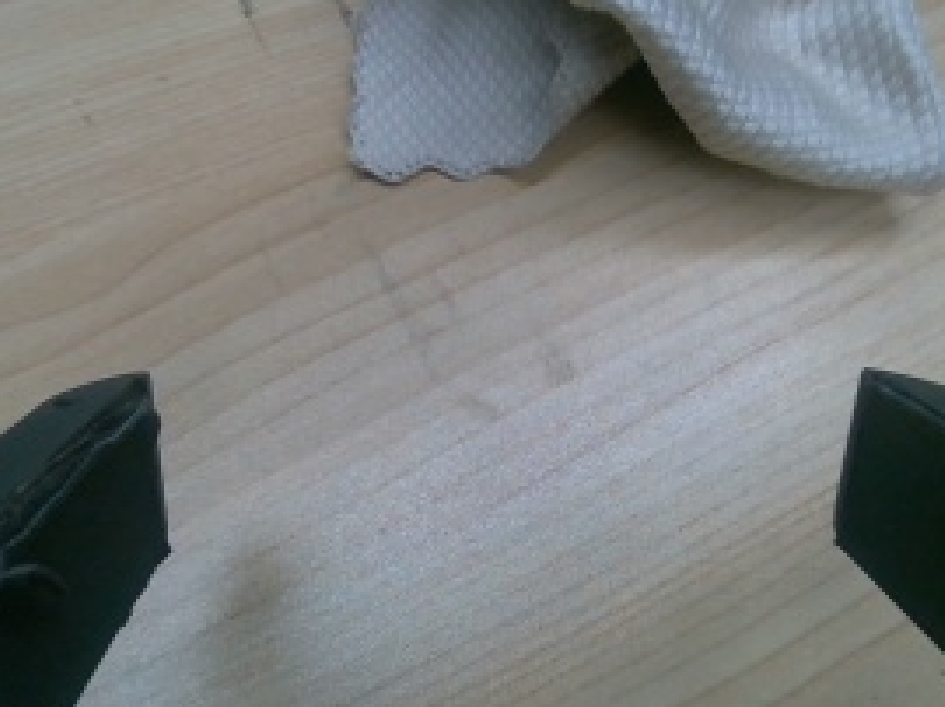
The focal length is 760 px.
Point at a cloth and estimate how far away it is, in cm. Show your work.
Pixel: (768, 22)
Edge pixels: (355, 66), (932, 66)
Size in the image = 932 - 355 = 577 px
True size ~ 11.5 cm
Distance = focal length * true size / size in the image = 760 * 11.5 / 577 = 15.1 cm
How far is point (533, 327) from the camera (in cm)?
13.9
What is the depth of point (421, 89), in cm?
16.5
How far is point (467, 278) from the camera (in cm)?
14.4
